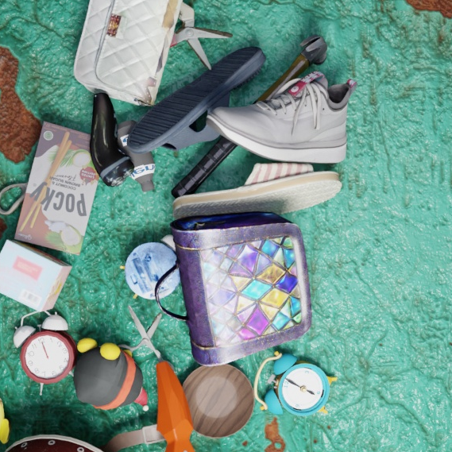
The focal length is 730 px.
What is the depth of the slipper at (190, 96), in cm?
112.3
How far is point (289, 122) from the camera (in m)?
1.014
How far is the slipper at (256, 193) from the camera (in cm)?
112.5
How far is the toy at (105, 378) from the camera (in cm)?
112.5
